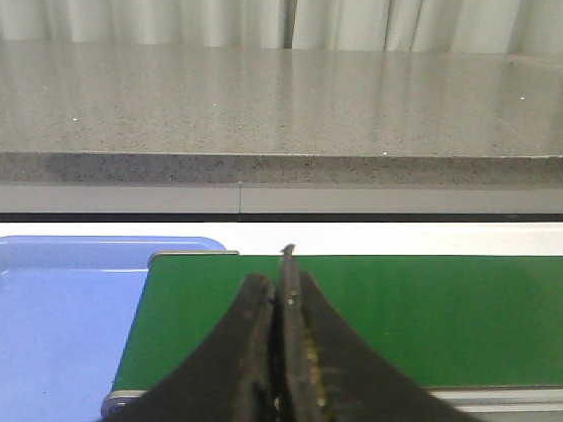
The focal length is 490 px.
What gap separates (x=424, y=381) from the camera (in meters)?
0.330

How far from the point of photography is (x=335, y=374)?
7.4 centimetres

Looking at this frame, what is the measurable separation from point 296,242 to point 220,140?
0.525 feet

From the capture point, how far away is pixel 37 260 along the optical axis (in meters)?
0.523

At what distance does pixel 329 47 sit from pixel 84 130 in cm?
68.4

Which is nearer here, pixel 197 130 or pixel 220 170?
pixel 220 170

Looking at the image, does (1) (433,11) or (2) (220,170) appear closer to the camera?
(2) (220,170)

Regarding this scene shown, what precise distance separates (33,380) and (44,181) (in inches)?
10.48

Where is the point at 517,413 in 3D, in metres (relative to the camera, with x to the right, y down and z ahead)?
(0.158, 0.136, 0.342)

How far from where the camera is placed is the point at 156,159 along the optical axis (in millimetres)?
580

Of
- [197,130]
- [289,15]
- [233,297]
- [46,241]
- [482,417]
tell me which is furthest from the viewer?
[289,15]

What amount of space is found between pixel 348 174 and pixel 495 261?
0.679 feet

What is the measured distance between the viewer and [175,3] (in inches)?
42.24

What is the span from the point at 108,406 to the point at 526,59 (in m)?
1.096

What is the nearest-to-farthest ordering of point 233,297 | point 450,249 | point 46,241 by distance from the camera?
point 233,297
point 46,241
point 450,249

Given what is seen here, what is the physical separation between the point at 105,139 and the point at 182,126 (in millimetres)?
102

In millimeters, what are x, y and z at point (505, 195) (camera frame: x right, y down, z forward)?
(284, -20, 634)

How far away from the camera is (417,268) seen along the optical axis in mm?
437

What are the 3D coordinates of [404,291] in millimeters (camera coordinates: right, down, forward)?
(100, 66, 409)

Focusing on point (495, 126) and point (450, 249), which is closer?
point (450, 249)

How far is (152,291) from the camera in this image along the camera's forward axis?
0.399 m

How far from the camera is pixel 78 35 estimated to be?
108.9 cm

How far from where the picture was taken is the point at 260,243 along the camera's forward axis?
1.937 ft
